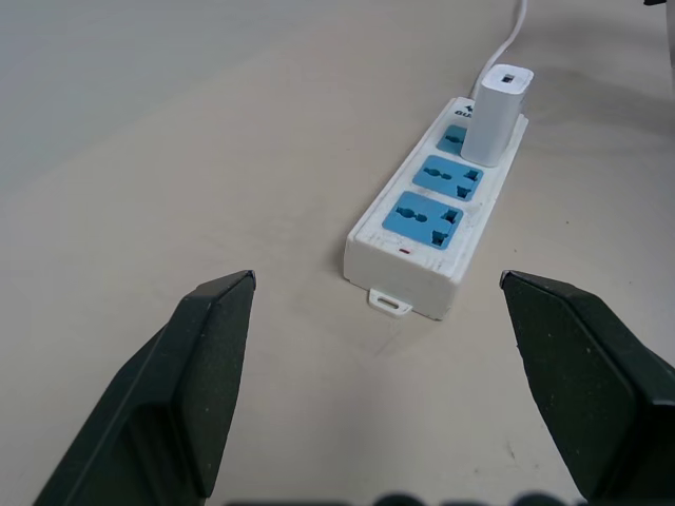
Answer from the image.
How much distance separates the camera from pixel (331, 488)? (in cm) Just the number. 14.6
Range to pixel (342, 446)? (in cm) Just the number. 15.6
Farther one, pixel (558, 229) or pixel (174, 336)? pixel (558, 229)
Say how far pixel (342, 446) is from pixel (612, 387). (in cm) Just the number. 11.4
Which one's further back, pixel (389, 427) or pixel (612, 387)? pixel (389, 427)
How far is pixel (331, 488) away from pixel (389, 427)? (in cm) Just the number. 3.2
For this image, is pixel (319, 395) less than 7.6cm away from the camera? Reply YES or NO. NO
